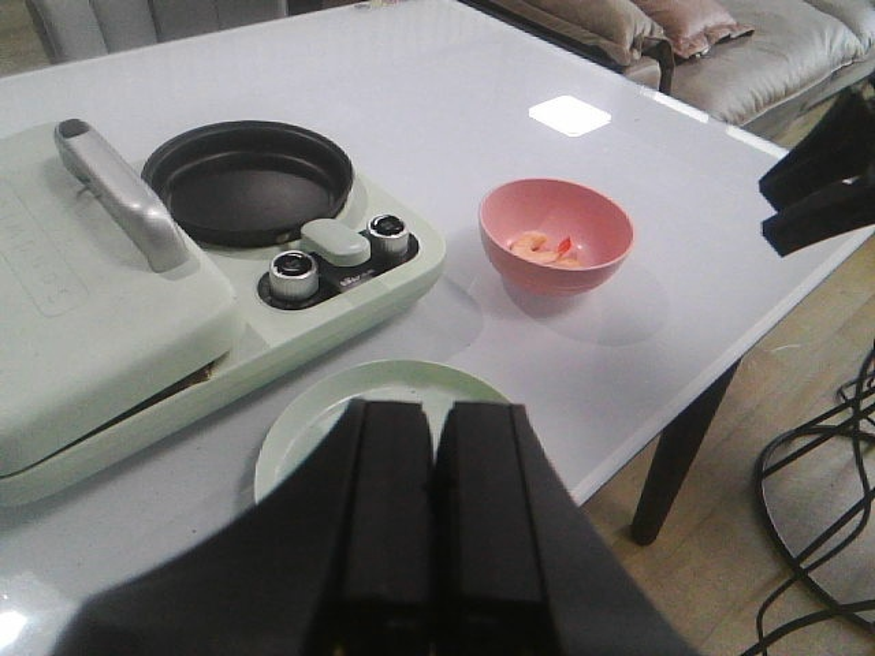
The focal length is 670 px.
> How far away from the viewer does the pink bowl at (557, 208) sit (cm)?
about 63.2 centimeters
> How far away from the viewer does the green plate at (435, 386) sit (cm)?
about 49.0 centimeters
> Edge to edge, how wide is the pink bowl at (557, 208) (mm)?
about 133 millimeters
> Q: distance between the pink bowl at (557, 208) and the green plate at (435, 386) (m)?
about 0.235 meters
